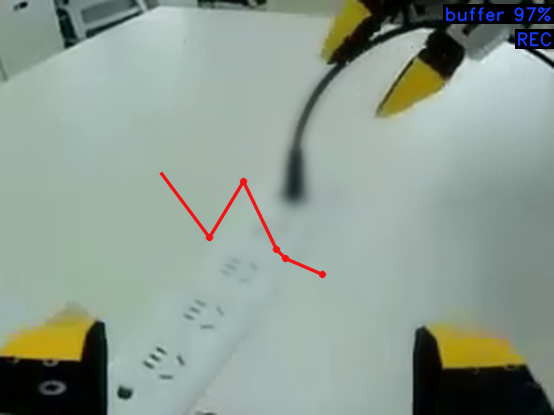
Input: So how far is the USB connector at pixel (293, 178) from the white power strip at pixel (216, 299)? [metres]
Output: 0.12
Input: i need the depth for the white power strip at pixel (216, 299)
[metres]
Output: 0.28
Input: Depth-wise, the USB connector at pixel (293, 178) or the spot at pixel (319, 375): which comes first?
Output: spot at pixel (319, 375)
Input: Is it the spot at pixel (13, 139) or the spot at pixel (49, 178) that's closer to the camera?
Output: spot at pixel (49, 178)
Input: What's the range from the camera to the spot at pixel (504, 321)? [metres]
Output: 0.24
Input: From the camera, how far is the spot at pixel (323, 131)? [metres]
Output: 0.43
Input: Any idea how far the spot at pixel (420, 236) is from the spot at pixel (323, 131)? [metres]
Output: 0.17
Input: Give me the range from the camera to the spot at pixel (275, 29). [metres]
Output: 0.69
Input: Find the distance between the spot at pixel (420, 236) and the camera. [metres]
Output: 0.31
